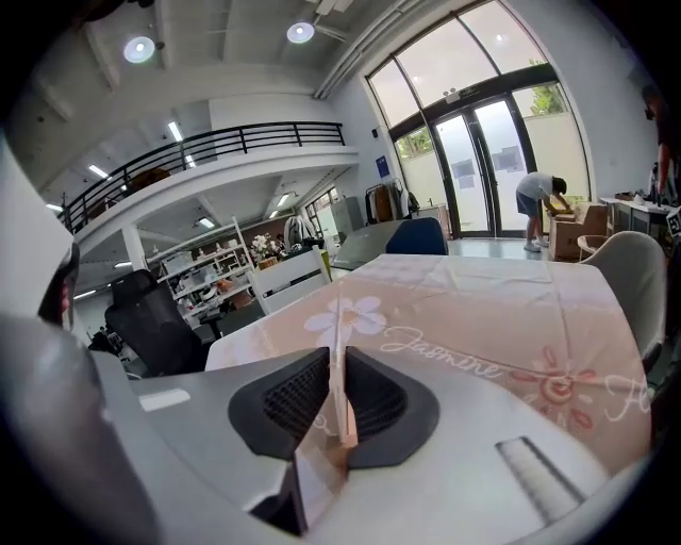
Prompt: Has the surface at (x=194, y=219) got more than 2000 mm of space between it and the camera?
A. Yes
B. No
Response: A

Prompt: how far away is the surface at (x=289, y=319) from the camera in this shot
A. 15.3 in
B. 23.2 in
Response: A

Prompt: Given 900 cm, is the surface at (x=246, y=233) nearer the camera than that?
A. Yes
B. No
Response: A

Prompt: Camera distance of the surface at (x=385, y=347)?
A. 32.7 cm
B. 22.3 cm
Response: B

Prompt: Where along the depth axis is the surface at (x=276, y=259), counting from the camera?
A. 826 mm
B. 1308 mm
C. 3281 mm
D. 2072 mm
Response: B

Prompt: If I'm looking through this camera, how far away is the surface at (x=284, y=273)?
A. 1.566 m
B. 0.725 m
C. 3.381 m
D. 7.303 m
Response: B

